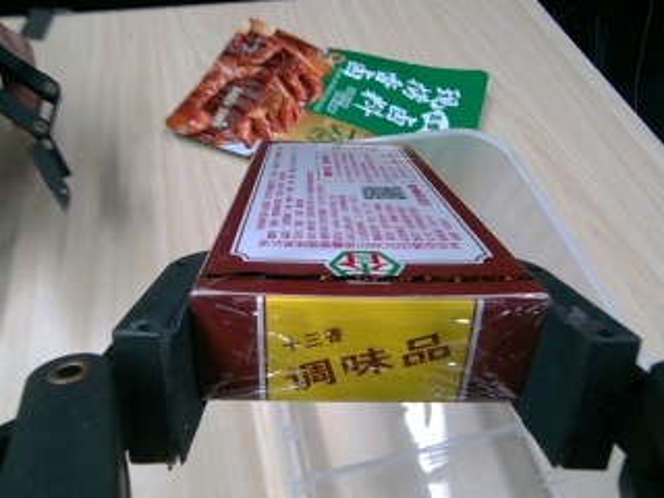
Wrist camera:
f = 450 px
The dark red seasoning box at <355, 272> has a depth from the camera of 7.8 cm.
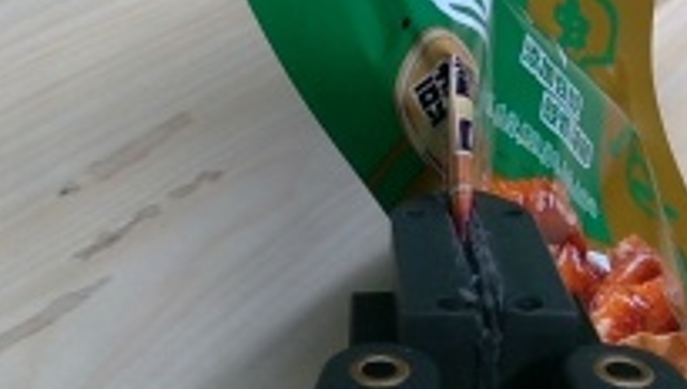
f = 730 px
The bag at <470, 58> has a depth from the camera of 12.5 cm.
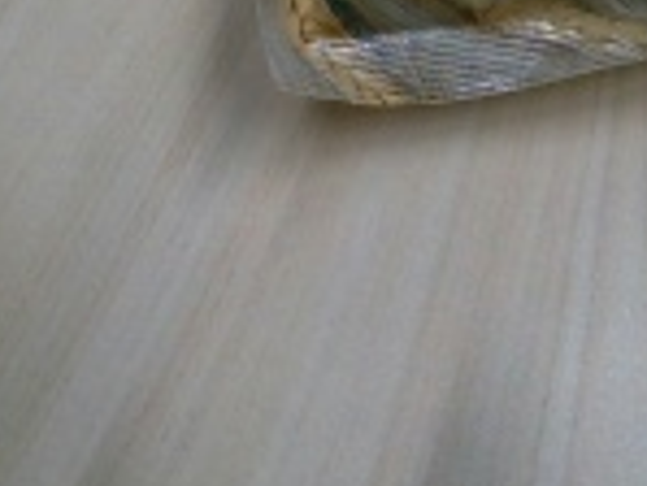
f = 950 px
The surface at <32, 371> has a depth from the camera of 13.0 cm.
